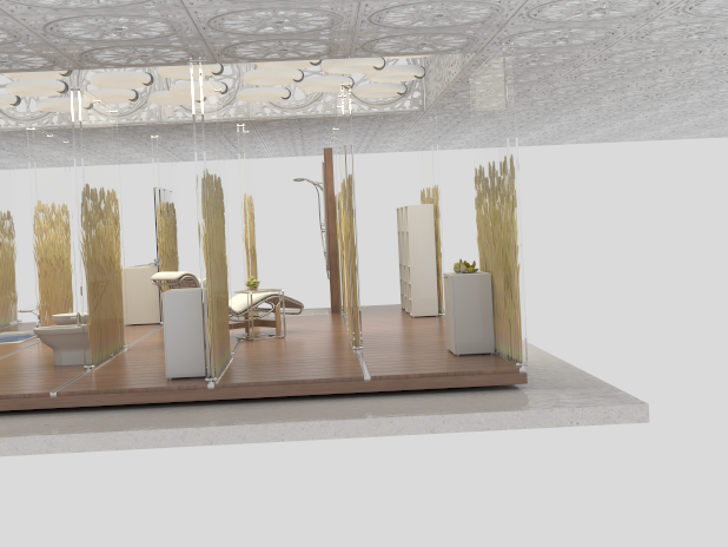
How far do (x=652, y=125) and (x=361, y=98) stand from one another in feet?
21.2

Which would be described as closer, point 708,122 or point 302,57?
point 302,57

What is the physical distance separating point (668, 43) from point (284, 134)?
8.30 m

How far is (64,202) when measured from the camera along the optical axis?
13922 millimetres

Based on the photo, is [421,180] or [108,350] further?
[421,180]

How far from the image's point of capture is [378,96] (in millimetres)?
14369

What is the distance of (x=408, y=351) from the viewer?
32.6 ft

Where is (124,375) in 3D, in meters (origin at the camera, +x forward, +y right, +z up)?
(9.12, -2.10, -0.89)

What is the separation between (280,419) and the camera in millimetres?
7560

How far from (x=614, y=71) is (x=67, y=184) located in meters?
7.37

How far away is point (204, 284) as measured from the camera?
8424mm

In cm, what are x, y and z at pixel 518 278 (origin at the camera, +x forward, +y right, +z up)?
(849, 125, -4)

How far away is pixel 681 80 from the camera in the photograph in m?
12.6

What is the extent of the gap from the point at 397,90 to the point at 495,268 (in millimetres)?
5276

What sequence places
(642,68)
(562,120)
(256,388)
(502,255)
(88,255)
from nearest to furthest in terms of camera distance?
(256,388) → (502,255) → (88,255) → (642,68) → (562,120)

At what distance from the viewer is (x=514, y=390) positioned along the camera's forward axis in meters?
8.38

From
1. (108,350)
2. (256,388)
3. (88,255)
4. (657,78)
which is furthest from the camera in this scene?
(657,78)

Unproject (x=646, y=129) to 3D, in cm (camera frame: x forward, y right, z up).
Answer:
(1925, 519, 266)

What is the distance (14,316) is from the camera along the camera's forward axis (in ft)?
51.6

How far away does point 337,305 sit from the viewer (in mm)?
15300

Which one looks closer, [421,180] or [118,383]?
[118,383]

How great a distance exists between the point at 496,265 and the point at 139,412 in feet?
10.8

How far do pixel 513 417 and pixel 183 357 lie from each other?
285 cm
